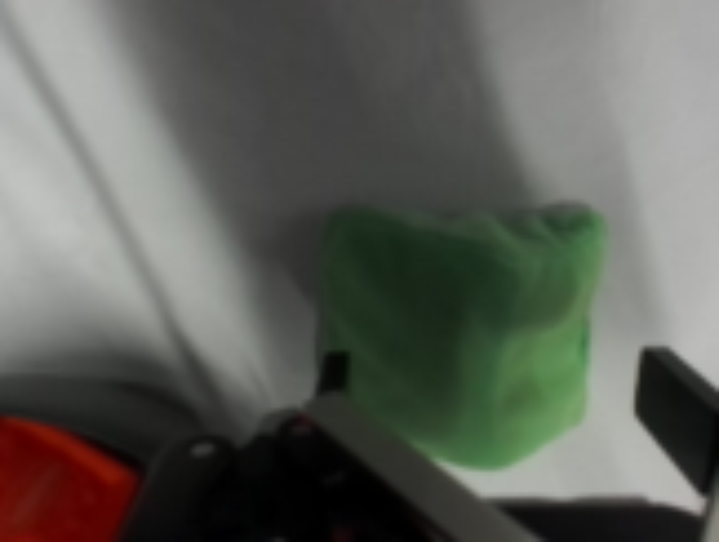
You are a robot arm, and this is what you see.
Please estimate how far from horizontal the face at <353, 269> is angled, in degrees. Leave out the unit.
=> 33
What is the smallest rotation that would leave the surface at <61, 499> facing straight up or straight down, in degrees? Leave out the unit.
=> 82
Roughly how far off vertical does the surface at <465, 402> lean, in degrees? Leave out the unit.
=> 83
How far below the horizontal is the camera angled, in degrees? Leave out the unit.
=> 78
